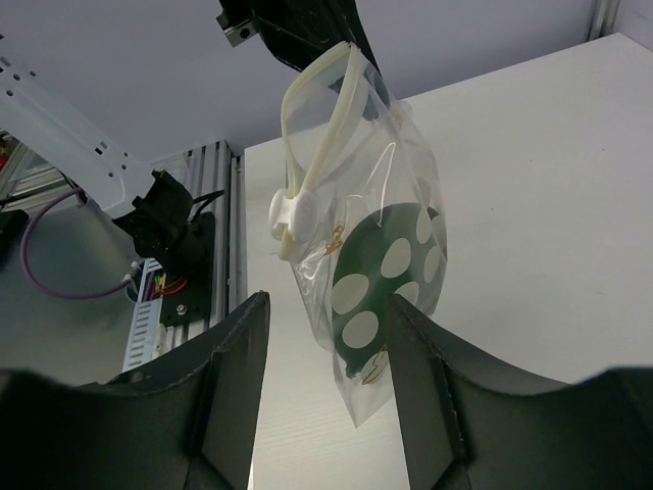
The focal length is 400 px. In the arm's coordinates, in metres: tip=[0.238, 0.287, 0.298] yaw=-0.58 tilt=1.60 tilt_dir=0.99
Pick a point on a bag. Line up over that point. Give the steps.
Bag: pixel (357, 219)
Where the gripper would land: (354, 368)
Error right in the image ≈ 0.015 m
Error up in the image ≈ 0.036 m
Image right, in the arm's axes = (cos(yaw), sin(yaw)) = (cos(-0.58), sin(-0.58)) = (0.836, -0.548)
Image up, in the arm's axes = (-sin(yaw), cos(yaw)) = (0.548, 0.836)
Move = error right · image right + error up · image up = 0.015 · (0.836, -0.548) + 0.036 · (0.548, 0.836) = (0.032, 0.022) m
New position = tip + move = (0.238, 0.287) + (0.032, 0.022) = (0.270, 0.309) m
Distance to move = √(0.032² + 0.022²) = 0.039 m
Lined up before moving (within 0.02 m)? 0.039 ≥ 0.02, so no
